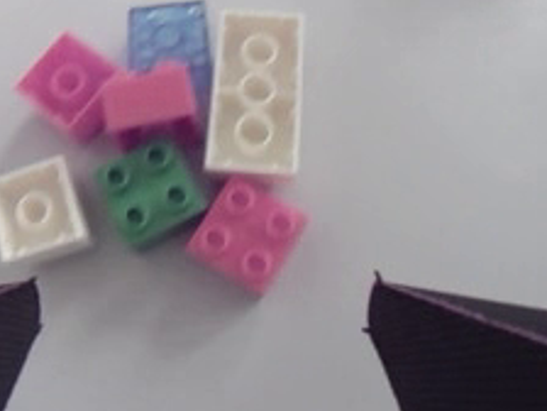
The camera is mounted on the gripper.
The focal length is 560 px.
Measured across, the green brick @ (152, 192) comes to 31 millimeters.
From the look of it, the green brick @ (152, 192) is 192 millimeters from the camera.
